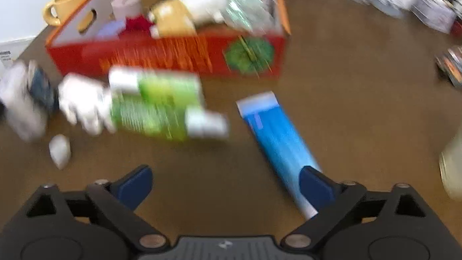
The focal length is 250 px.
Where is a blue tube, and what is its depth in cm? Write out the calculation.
Pixel: (279, 136)
Opposite edges: (269, 162), (304, 141)
Size in pixels = √((304 − 269)² + (162 − 141)²) = 41 px
Actual size ≈ 4.0 cm
Depth = focal length × actual size ÷ size in pixels = 250 × 4.0 ÷ 41 = 24.4 cm
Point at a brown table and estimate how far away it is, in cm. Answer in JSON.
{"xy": [376, 75], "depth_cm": 32.2}
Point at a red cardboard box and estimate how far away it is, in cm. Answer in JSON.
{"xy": [166, 57], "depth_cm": 28.8}
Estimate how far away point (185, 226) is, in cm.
19.8
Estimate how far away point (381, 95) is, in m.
0.295
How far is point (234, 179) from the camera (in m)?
0.227
